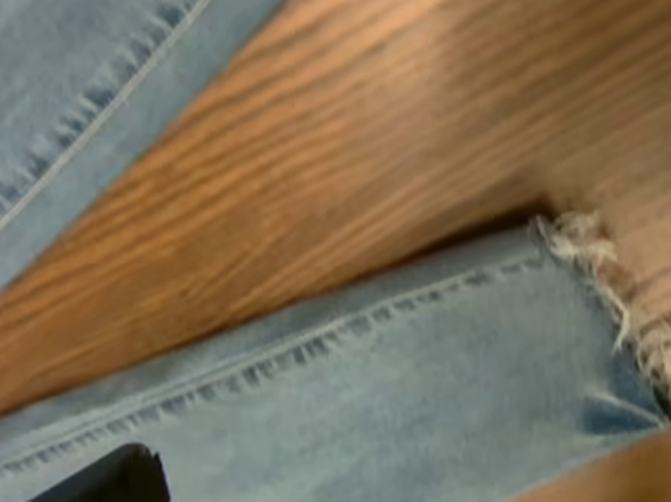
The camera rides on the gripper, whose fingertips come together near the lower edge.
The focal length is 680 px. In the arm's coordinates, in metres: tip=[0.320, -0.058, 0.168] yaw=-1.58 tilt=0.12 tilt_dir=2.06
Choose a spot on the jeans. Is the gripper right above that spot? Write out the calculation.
Jeans: pixel (360, 417)
Going straight down, the gripper lands at: (474, 110)
Error right in the picture: about -0.050 m
Error up in the picture: about -0.154 m
Picture right, in the arm's axes = (cos(yaw), sin(yaw)) = (cos(-1.58), sin(-1.58)) = (-0.009, -1.000)
Picture up, in the arm's axes = (-sin(yaw), cos(yaw)) = (1.000, -0.009)
Move = error right * picture right + error up * picture up = -0.050 * (-0.009, -1.000) + (-0.154) * (1.000, -0.009) = (-0.154, 0.051) m
New position = tip + move = (0.320, -0.058) + (-0.154, 0.051) = (0.166, -0.007) m
Distance to move = sqrt((-0.154)^2 + 0.051^2) = 0.162 m
Lined up (within 0.02 m)? 0.162 >= 0.02, so no
